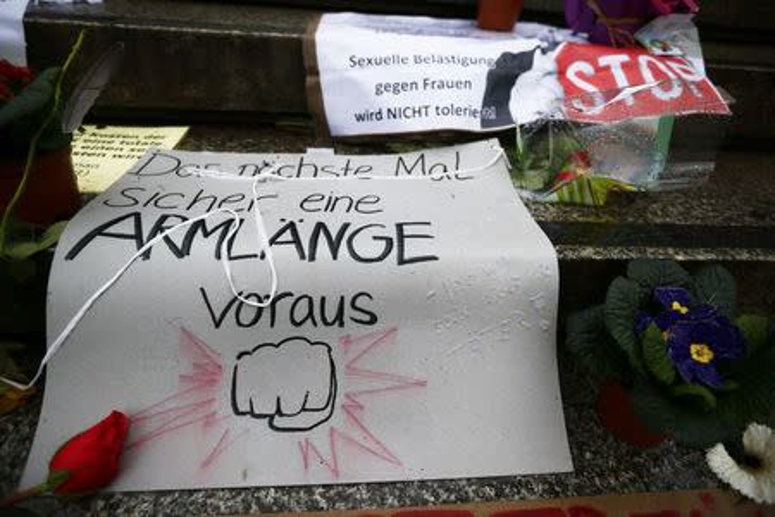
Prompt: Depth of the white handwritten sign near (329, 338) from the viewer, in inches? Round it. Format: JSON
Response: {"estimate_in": 24}

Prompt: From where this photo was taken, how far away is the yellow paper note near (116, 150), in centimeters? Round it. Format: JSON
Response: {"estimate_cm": 78}

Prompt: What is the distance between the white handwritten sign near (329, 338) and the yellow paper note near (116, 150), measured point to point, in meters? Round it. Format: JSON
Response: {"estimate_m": 0.35}

